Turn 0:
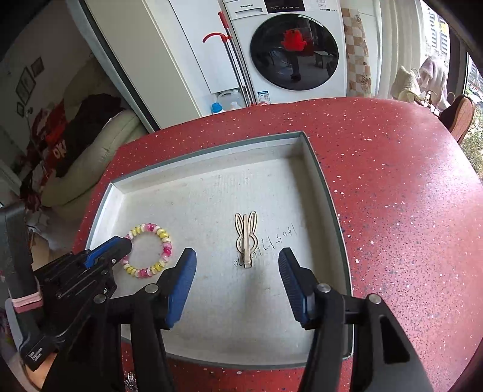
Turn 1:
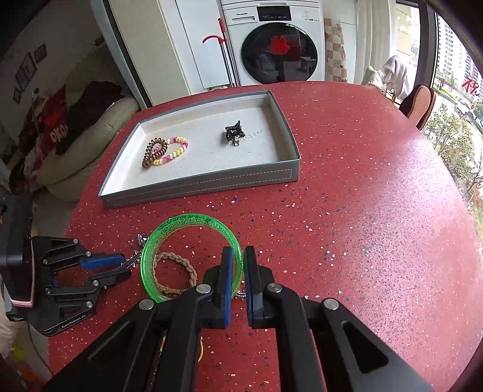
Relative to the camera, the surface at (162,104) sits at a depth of 0.460 metres.
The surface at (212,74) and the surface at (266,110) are 1.047 metres apart.
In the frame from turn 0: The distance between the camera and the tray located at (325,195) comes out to 0.140 metres.
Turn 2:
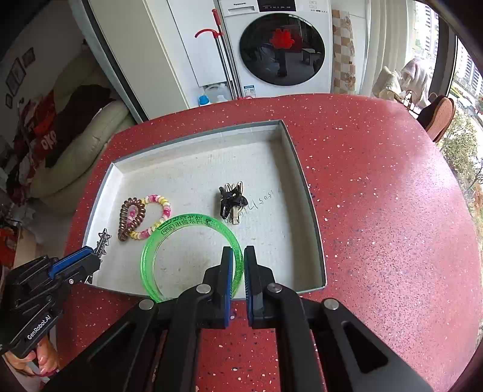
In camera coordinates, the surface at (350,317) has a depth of 0.054 metres.
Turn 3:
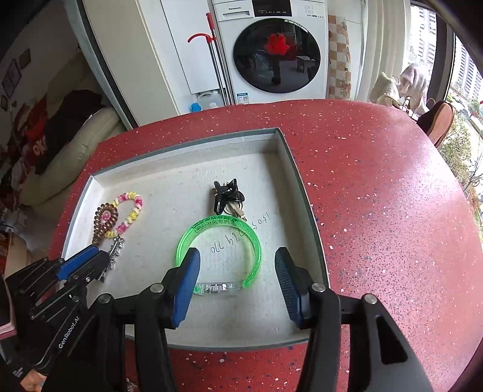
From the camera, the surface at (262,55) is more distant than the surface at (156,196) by 0.546 metres.
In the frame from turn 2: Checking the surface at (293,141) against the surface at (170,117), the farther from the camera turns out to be the surface at (170,117).
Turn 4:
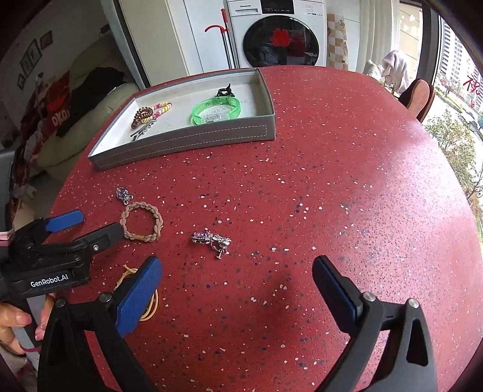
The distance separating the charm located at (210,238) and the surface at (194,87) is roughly 0.333 metres.
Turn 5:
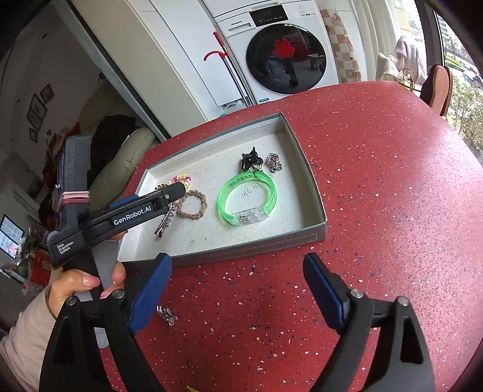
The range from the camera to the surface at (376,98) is 0.247 metres.
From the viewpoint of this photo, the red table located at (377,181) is 0.172 metres away.
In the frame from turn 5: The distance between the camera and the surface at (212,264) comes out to 0.206 metres.
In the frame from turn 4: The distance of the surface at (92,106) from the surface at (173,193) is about 1.202 metres.
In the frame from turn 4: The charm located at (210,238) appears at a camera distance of 0.155 metres.
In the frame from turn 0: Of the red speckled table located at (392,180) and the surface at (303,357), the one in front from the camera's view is the surface at (303,357).
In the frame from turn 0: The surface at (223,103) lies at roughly 1.023 metres from the camera.
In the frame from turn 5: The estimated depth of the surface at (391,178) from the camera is 0.164 metres.
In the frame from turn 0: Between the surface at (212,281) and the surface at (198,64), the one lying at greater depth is the surface at (198,64).
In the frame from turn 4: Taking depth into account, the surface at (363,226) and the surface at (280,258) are 0.084 metres apart.
